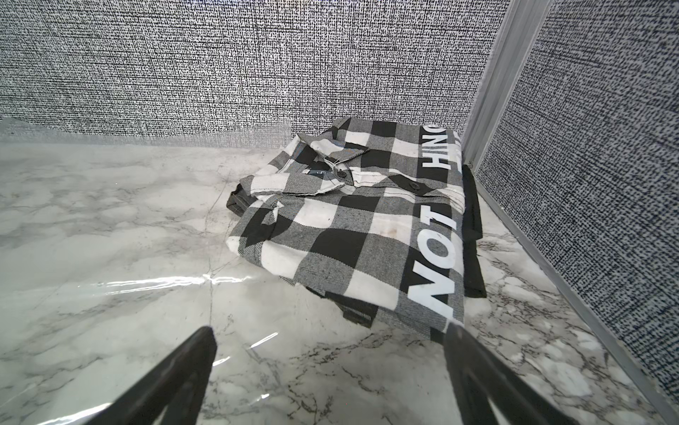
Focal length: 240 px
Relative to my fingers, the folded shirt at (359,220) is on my right.
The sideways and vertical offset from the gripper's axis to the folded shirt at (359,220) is 1.0 in to the right and 1.0 in down.
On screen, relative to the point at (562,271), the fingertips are lower.
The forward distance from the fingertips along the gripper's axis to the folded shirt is 5.3 in.
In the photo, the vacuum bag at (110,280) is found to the left of the gripper.
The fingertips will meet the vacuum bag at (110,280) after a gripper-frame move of 8.5 in to the left, 3.0 in down and 4.4 in forward.
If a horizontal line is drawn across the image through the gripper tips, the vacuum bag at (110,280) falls above it.
